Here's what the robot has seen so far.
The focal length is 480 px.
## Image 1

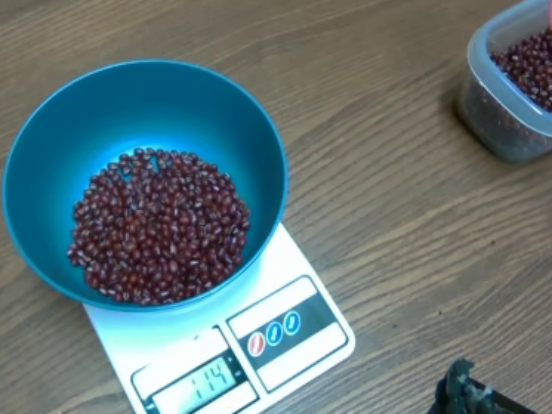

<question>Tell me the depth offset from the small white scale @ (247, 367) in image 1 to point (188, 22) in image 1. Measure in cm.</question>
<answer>15.5 centimeters more distance.</answer>
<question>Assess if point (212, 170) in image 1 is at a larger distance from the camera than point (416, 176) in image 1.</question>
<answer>no</answer>
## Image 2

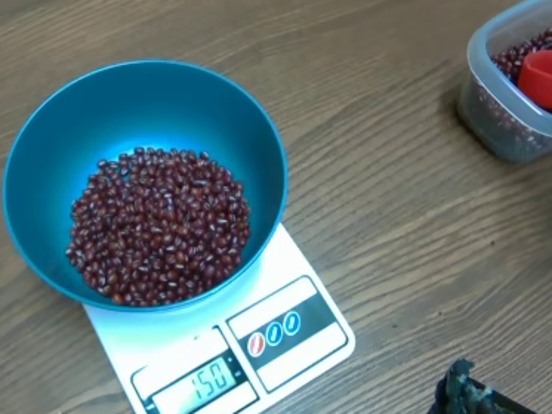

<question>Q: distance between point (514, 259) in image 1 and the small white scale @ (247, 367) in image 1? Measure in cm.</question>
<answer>It's about 22.5 centimeters.</answer>
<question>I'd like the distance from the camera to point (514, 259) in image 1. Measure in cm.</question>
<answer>That's 39.3 centimeters.</answer>
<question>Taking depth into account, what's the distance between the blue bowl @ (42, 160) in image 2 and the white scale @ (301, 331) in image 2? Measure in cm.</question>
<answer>Looks like 20.6 centimeters.</answer>
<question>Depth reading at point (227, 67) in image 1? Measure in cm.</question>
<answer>Close to 45.0 centimeters.</answer>
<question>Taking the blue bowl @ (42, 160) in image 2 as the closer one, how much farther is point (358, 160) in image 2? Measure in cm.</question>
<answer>Point (358, 160) in image 2 is 12.6 centimeters farther back.</answer>
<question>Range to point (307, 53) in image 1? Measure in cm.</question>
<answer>Approximately 46.7 centimeters.</answer>
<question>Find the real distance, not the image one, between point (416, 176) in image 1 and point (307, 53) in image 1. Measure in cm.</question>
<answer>Around 15.6 centimeters, point to point.</answer>
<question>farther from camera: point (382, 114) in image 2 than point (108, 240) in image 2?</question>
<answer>yes</answer>
